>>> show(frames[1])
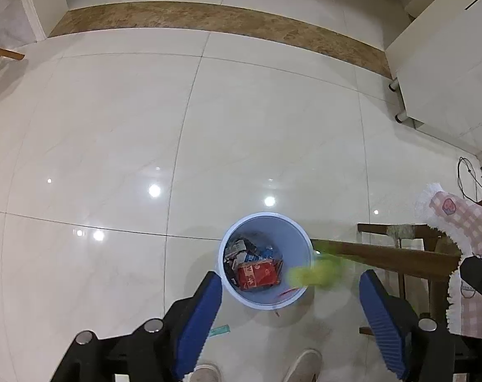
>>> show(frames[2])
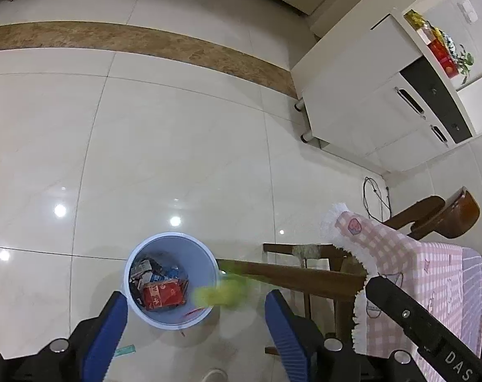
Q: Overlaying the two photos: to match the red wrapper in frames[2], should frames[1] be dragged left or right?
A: left
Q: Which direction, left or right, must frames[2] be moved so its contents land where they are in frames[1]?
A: right
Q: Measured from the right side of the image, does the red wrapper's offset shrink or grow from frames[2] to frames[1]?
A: shrink
